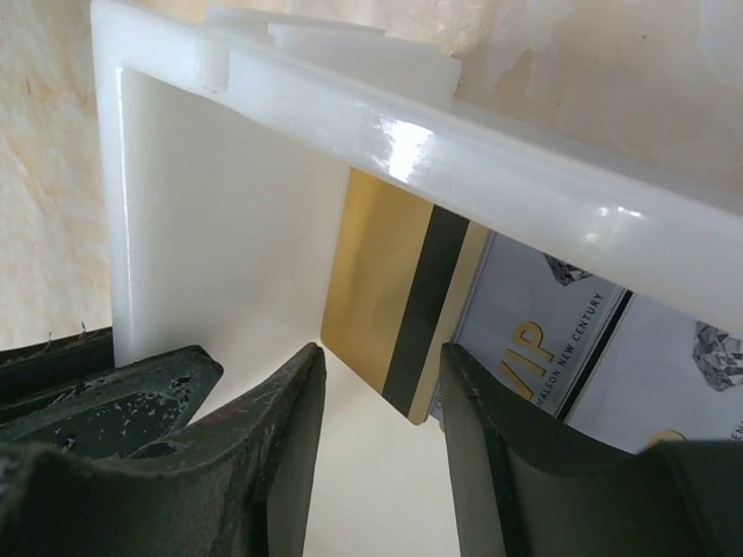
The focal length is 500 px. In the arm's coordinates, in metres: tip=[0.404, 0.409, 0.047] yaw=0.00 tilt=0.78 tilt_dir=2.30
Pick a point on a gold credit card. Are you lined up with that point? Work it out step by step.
Gold credit card: at (409, 248)
Spot straight below the gripper: (402, 338)
Offset right in the image ≈ 0.002 m
Offset up in the image ≈ 0.029 m
Image right, in the arm's axes = (cos(yaw), sin(yaw)) = (cos(0.00), sin(0.00)) = (1.000, 0.000)
Image up, in the arm's axes = (-sin(yaw), cos(yaw)) = (0.000, 1.000)
Move = offset right × image right + offset up × image up = 0.002 × (1.000, 0.000) + 0.029 × (0.000, 1.000) = (0.002, 0.029) m
New position = tip + move = (0.404, 0.409) + (0.002, 0.029) = (0.406, 0.438) m
Distance to move = √(0.002² + 0.029²) = 0.029 m
Lined up (within 0.02 m)? 0.029 ≥ 0.02, so no
